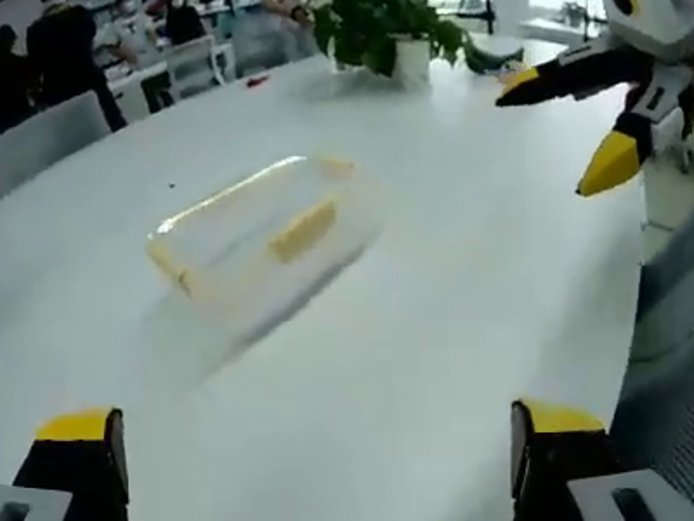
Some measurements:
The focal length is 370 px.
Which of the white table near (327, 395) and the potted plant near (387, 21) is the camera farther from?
potted plant

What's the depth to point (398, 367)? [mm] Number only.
244

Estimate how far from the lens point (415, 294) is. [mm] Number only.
295

